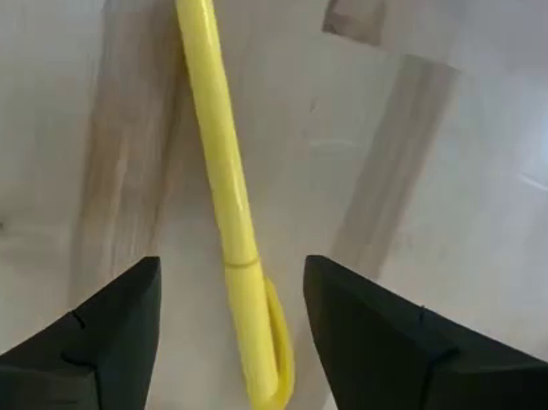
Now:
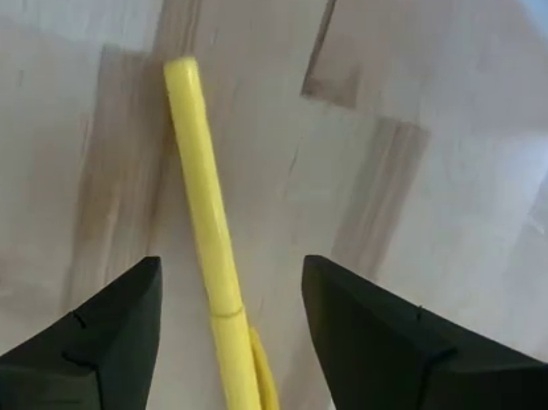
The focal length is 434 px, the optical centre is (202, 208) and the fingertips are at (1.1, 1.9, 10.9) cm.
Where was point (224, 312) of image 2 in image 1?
[238, 262]
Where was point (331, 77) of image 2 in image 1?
[355, 11]
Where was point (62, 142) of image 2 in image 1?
[68, 84]
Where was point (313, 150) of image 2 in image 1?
[334, 91]
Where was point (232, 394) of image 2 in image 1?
[245, 349]
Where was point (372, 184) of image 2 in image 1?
[396, 129]
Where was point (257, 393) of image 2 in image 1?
[271, 347]
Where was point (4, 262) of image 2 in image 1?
[11, 213]
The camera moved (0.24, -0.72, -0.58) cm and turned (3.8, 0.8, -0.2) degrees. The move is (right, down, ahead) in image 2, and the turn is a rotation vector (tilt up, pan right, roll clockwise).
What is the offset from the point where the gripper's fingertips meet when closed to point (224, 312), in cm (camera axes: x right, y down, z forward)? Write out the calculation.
Match in image 1: (238, 262)
Lens distortion: small
Corrected for the turn = (238, 262) rotated by (-3.8, -0.8, 0.2) degrees = (232, 292)
Disparity in y = 292 − 312 = -20 px
Pixels from centre = 292 − 208 = 84 px
Depth = (focal length × move down − pixels from centre × move ahead) / disparity = (434 × (-0.72) − 84 × (-0.58)) / (-20) = (-312.48 − (-48.72)) / (-20) = -263.76 / (-20) = 13.2 cm
Right of the camera = (x − centre x) × depth / focal length = (224 − 202) × 13.2 / 434 = 0.7 cm
Down from the camera = (y − centre y) × depth / focal length = (312 − 208) × 13.2 / 434 = 3.2 cm
Offset = (right, down, depth) − fingertips = (0.7, 3.2, 13.2) − (1.1, 1.9, 10.9) = (-0.4, 1.3, 2.3) cm
If I closed now, would that point be between the fingertips? no
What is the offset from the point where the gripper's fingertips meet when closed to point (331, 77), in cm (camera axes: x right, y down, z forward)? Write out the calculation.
Match in image 1: (355, 11)
Lens distortion: small
Corrected for the turn = (355, 11) rotated by (-3.8, -0.8, 0.2) degrees = (345, 46)
Disparity in y = 46 − 77 = -31 px
Pixels from centre = 46 − 208 = -162 px
Depth = (focal length × move down − pixels from centre × move ahead) / disparity = (434 × (-0.72) − (-162) × (-0.58)) / (-31) = (-312.48 − 93.96) / (-31) = -406.44 / (-31) = 13.1 cm
Right of the camera = (x − centre x) × depth / focal length = (331 − 202) × 13.1 / 434 = 3.9 cm
Down from the camera = (y − centre y) × depth / focal length = (77 − 208) × 13.1 / 434 = -4.0 cm
Offset = (right, down, depth) − fingertips = (3.9, -4.0, 13.1) − (1.1, 1.9, 10.9) = (2.8, -5.9, 2.2) cm
If I closed now, would that point be between the fingertips? no
